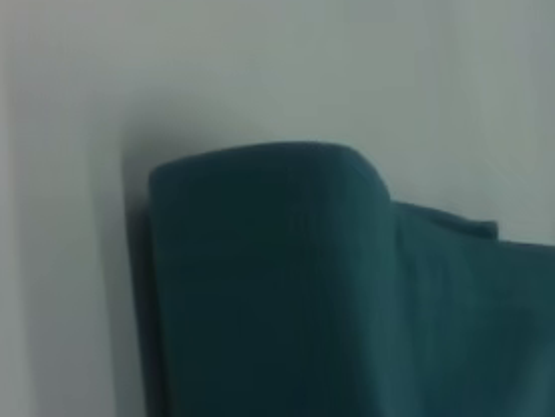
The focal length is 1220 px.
Seen from the camera, the spot at pixel x=523, y=234 lies at a depth of 20.5 inches.
Relative to the camera, the spot at pixel x=340, y=270 sits at a depth of 8.9 inches.
The spot at pixel x=262, y=11 lies at roughly 12.7 inches from the camera.
A string stretched from the spot at pixel x=445, y=256 to the spot at pixel x=109, y=125 would measure 3.8 inches.
When the spot at pixel x=445, y=256 and the spot at pixel x=97, y=41 are compared by distance to the camera, the closer is the spot at pixel x=97, y=41.
